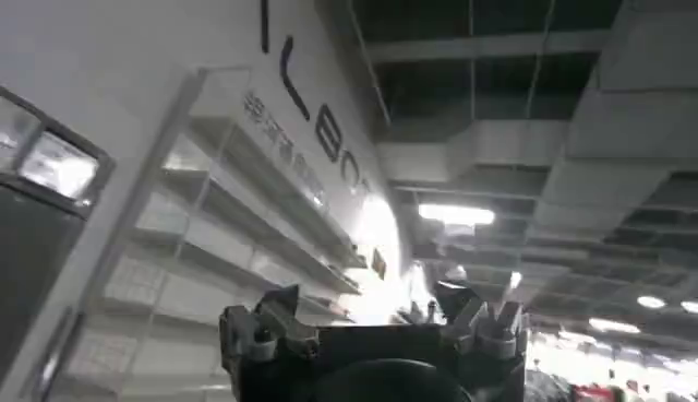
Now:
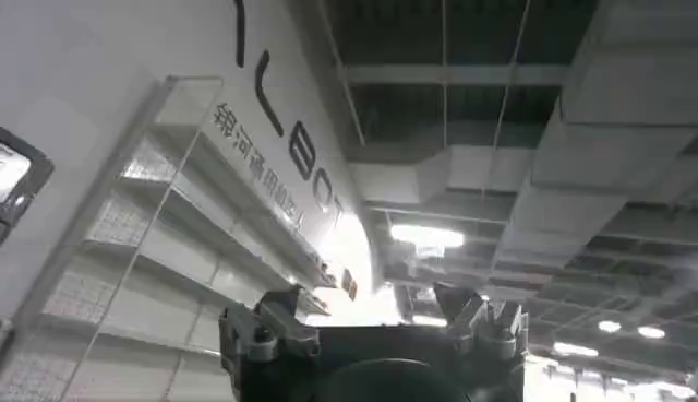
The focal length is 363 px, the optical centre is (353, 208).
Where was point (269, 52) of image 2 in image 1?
[293, 37]
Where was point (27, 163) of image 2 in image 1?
[94, 162]
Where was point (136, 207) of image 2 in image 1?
[178, 196]
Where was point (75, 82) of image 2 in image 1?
[117, 81]
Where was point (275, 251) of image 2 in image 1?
[307, 234]
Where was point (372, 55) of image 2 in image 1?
[396, 32]
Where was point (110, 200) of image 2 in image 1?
[155, 190]
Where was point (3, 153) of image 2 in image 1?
[74, 154]
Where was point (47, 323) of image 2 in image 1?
[109, 305]
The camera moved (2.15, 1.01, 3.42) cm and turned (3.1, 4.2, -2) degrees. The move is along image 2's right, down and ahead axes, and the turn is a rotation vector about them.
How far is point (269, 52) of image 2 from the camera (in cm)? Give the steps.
Match in image 1: (293, 37)
Lens distortion: small
With the camera's turn undone = (293, 37) rotated by (-3.1, -4.2, 2) degrees = (273, 56)
Shift in x = 273 - 269 = 4 px, too small to triangulate
Depth: about 319.2 cm
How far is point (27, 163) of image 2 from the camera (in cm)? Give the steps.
Match in image 1: (94, 162)
Lens distortion: small
With the camera's turn undone = (94, 162) rotated by (-3.1, -4.2, 2) degrees = (55, 170)
Shift in x = 55 - 27 = 28 px
Pixels from centre = 55 - 353 = -298 px
Depth = (focal length * move right - pixels from centre * move ahead) / shift = (363 * 2.15 - (-298) * 3.42) / 28 = (780.45 - (-1019.16)) / 28 = 1799.61 / 28 = 64.3 cm
